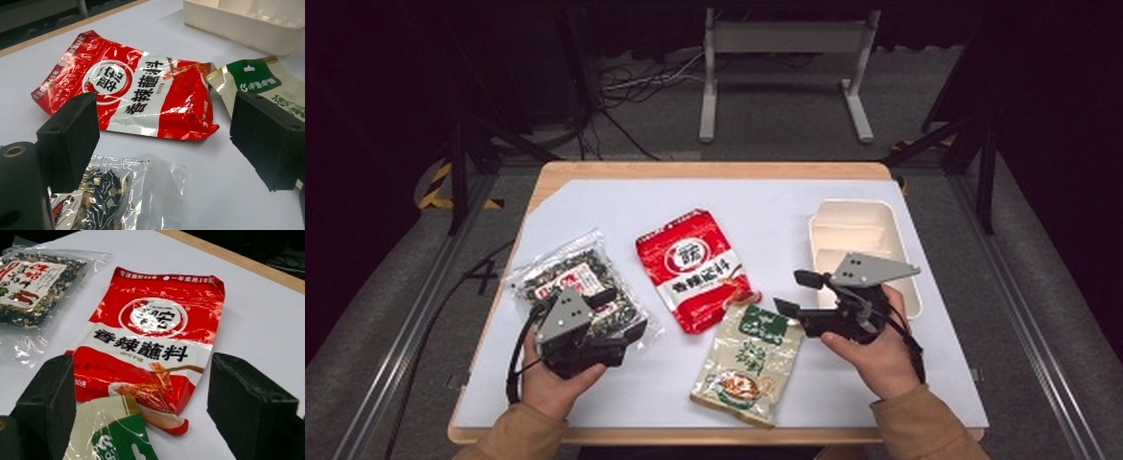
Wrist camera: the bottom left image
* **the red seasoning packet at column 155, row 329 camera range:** 331 mm
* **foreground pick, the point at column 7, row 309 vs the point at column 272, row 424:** the point at column 272, row 424
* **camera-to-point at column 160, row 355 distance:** 300 mm
